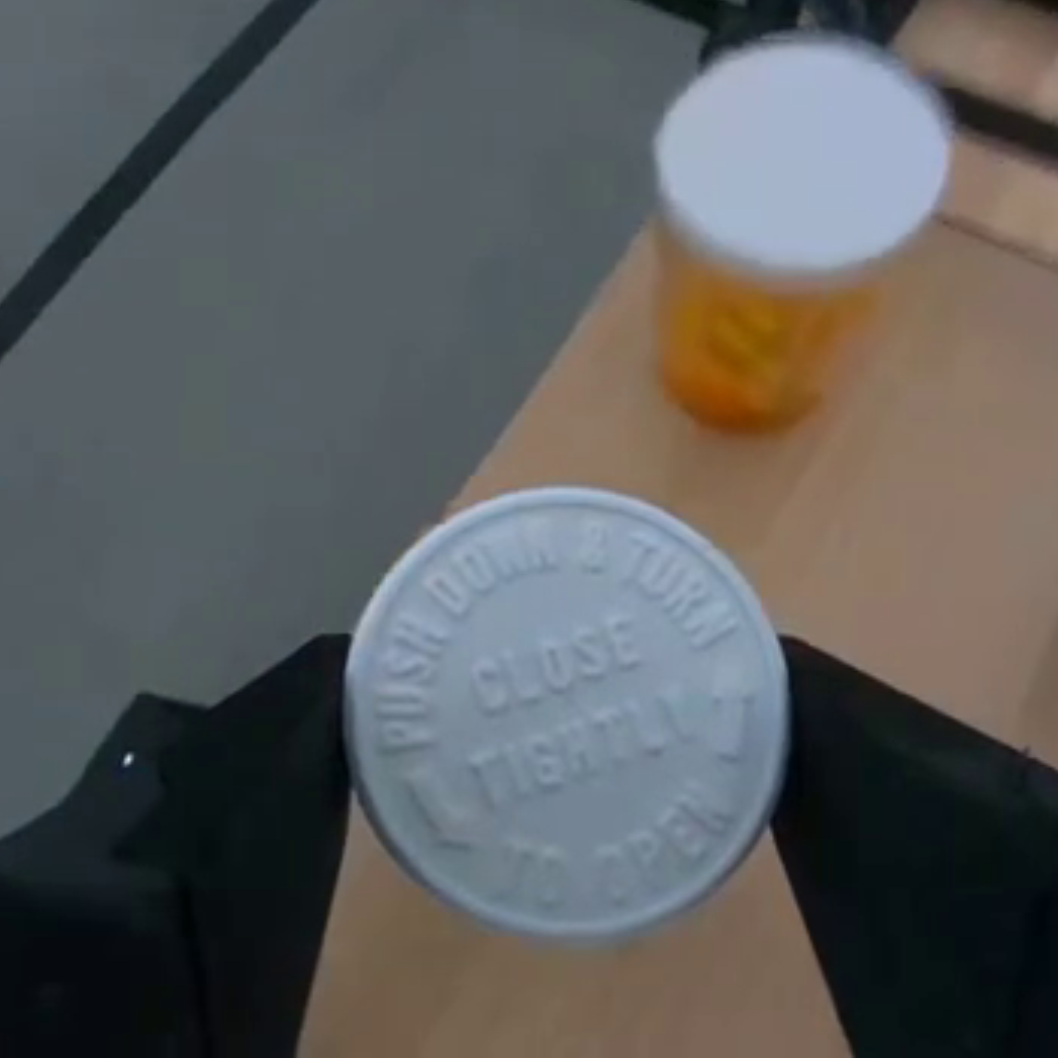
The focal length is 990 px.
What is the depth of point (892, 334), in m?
0.213
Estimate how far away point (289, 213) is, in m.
1.467
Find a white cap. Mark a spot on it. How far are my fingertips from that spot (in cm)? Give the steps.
Where the fingertips would meet: pixel (567, 693), depth ≈ 11.0 cm
White cap: pixel (568, 723), depth ≈ 9.7 cm
Ahead = object depth − fingertip depth = 9.7 − 11.0 = -1.3 cm
Right of the fingertips ≈ -0.1 cm
Down from the fingertips ≈ 0.1 cm
Distance = √(ahead² + right² + down²) = √((-1.3)² + (-0.1)² + 0.1²) = 1.3 cm
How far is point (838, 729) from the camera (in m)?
0.086
